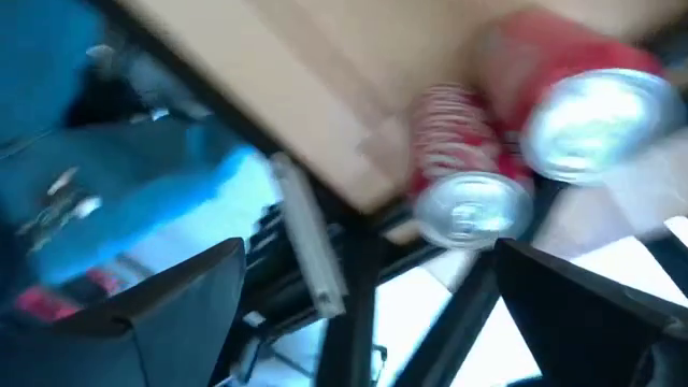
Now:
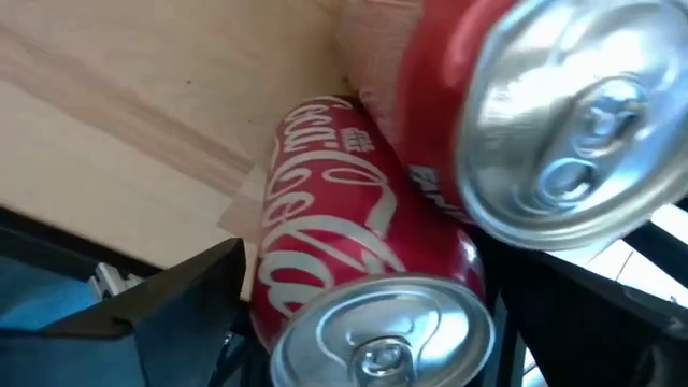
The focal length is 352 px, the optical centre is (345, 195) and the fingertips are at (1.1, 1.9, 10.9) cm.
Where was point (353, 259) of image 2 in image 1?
[472, 162]
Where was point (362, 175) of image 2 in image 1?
[481, 131]
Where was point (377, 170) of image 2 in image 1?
[489, 130]
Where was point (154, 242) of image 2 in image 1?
[313, 145]
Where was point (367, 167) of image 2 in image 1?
[483, 128]
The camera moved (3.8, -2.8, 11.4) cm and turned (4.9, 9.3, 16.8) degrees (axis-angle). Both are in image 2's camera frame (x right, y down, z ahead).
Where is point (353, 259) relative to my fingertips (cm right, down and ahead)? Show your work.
In image 1: (472, 162)
Lens distortion: small
Without the rotation = (472, 162) rotated by (-4.9, -9.3, -16.8) degrees = (401, 167)
Disparity in y = 167 - 259 = -92 px
Pixels from centre = 167 - 195 = -28 px
Depth = (focal length * move down - pixels from centre * move ahead) / disparity = (352 * (-2.8) - (-28) * 11.4) / (-92) = (-985.6 - (-319.2)) / (-92) = -666.4 / (-92) = 7.2 cm
Right of the camera = (x - centre x) * depth / focal length = (353 - 345) * 7.2 / 352 = 0.2 cm
Down from the camera = (y - centre y) * depth / focal length = (259 - 195) * 7.2 / 352 = 1.3 cm
From the fingertips = (right, down, depth) - fingertips = (0.2, 1.3, 7.2) - (1.1, 1.9, 10.9) = (-0.9, -0.6, -3.7) cm
Between the fingers? maybe
